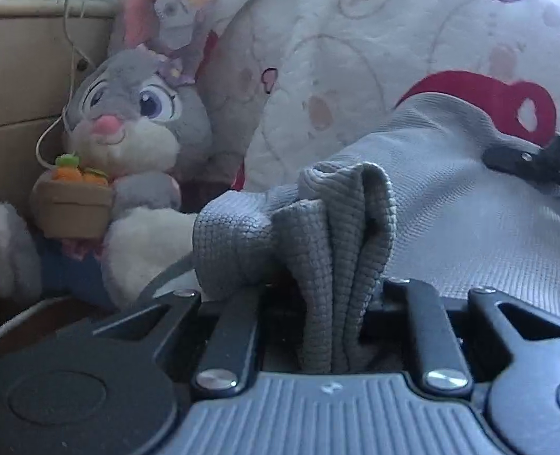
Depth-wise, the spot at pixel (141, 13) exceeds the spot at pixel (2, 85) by 8 cm.
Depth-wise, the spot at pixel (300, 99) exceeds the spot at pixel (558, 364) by 44 cm.
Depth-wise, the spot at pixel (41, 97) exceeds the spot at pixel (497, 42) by 6 cm.
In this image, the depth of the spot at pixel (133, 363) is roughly 7 cm.
